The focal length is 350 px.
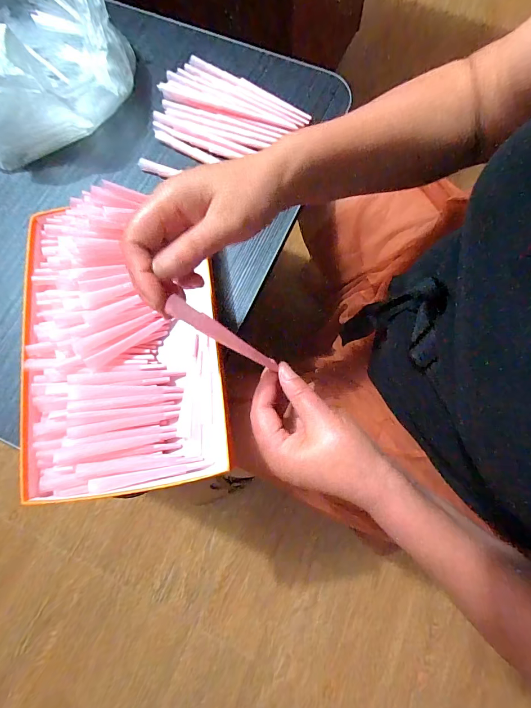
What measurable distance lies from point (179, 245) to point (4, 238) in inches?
13.16

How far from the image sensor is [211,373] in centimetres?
37.5

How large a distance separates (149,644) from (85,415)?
2.428ft

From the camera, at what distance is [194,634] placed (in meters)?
0.79

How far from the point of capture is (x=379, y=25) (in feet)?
3.91

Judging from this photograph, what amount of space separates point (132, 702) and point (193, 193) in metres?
1.03

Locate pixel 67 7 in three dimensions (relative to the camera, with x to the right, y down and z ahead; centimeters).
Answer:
(-24.0, -42.3, 42.1)

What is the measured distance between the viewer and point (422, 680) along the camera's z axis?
758 mm

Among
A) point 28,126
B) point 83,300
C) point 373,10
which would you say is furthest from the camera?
point 373,10

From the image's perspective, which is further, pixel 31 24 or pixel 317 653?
pixel 317 653

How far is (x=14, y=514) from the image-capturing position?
87.7 cm

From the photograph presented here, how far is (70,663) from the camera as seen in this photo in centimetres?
80.2

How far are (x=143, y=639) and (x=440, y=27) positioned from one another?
2.07m

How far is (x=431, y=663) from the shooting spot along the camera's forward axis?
29.65 inches

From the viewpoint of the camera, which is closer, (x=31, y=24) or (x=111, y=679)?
(x=31, y=24)

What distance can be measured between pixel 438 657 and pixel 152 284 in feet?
3.21

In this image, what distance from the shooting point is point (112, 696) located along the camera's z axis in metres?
0.78

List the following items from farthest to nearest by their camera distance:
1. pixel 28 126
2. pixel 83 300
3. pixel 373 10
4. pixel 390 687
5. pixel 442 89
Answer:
pixel 373 10 → pixel 390 687 → pixel 28 126 → pixel 83 300 → pixel 442 89

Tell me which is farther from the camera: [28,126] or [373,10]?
[373,10]

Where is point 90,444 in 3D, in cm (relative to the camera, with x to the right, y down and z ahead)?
(-16.0, 8.2, 32.7)

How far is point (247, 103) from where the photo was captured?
450 millimetres

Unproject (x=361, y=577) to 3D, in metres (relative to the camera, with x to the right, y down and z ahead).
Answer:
(0.217, 0.499, 0.786)

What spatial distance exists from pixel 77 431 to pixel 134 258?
0.600 feet
